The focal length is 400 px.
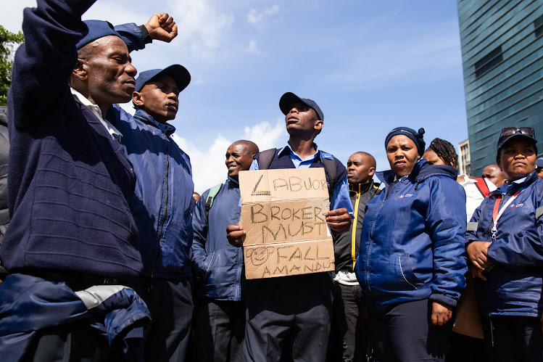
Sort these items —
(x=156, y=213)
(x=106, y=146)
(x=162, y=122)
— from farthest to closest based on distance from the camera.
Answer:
(x=162, y=122), (x=156, y=213), (x=106, y=146)

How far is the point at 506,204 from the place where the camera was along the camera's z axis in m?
3.53

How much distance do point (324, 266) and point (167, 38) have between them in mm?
2225

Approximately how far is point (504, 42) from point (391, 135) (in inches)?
3482

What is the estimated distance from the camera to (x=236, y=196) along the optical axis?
4.25 metres

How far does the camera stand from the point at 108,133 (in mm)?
2143

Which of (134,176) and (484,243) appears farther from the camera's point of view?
(484,243)

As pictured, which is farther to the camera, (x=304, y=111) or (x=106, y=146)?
(x=304, y=111)

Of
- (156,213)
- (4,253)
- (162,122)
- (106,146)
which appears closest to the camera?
(4,253)

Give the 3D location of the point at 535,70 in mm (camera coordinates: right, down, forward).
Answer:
(44310, -18623, 67508)

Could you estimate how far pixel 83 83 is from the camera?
237 centimetres

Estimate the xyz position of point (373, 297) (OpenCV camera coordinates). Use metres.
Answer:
(0.82, 0.93, 3.23)

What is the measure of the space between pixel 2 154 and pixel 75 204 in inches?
42.9

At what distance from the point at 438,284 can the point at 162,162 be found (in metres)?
2.26

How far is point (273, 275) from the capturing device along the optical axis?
3.00 metres

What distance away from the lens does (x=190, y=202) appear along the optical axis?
3198 mm

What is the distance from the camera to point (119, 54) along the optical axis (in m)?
2.43

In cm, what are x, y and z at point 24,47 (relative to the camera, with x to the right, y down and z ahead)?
(-97, -53, 159)

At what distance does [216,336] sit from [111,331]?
2.19 metres

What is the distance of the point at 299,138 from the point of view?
3.91 m

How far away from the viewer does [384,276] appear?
3131mm

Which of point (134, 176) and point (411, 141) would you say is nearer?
point (134, 176)

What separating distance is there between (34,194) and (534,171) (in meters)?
3.84
